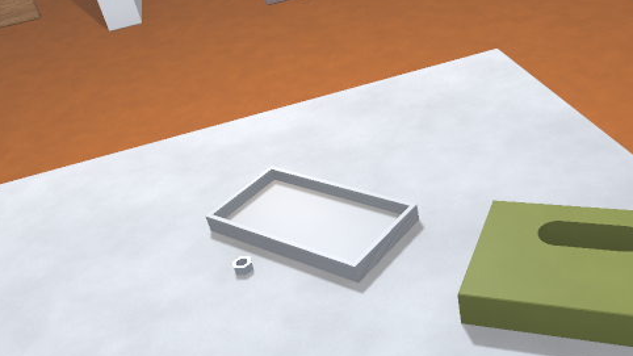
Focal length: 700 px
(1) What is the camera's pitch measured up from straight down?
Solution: 59 deg.
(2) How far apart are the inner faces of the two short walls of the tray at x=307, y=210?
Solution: 10.4 centimetres.
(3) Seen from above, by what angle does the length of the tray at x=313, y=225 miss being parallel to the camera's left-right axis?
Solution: 39 deg.
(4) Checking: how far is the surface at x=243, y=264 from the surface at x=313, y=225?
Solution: 4.5 centimetres.
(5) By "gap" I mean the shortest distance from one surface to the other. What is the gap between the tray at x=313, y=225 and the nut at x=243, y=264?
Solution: 1.2 centimetres.
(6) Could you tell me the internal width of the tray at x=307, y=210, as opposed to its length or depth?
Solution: 5.2 centimetres.
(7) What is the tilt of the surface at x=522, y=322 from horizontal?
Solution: 90 deg.
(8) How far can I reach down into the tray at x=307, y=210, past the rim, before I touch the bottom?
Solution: 0.8 centimetres.
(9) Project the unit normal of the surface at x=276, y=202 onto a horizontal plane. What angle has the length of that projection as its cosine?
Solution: 90 deg.
